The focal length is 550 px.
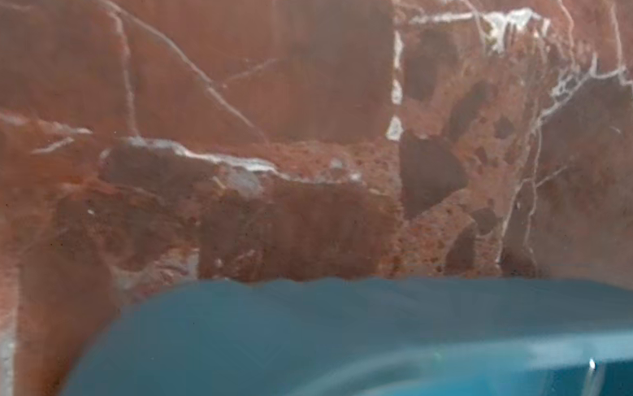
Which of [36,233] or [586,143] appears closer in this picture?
[36,233]

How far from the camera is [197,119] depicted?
131 mm

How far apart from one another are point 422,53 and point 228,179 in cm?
6.8

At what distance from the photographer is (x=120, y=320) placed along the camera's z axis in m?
0.128

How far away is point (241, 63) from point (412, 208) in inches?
2.96

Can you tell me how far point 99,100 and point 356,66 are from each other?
7.3 centimetres

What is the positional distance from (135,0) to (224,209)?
5.3 cm

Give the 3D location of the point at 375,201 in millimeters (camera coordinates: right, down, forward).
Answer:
(15, 1, 175)

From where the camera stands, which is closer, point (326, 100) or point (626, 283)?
point (326, 100)

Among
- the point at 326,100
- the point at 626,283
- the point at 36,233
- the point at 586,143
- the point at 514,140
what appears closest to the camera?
the point at 36,233

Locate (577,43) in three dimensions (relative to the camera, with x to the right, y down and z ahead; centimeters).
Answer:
(7.7, -4.6, 21.6)

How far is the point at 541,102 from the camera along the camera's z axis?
0.212m

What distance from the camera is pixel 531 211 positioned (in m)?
0.223

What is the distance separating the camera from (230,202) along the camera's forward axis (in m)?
0.142

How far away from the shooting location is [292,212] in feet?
0.512

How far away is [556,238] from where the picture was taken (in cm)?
23.7

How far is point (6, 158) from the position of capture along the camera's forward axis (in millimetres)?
102

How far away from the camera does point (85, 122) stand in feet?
0.369

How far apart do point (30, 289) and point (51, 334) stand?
0.041 ft

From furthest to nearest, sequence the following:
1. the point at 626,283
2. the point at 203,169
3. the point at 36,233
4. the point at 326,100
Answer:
the point at 626,283, the point at 326,100, the point at 203,169, the point at 36,233

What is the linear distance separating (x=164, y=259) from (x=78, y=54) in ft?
0.168

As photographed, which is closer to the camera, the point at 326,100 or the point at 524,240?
the point at 326,100

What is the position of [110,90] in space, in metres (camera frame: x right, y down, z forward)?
(-0.045, -0.023, 0.115)
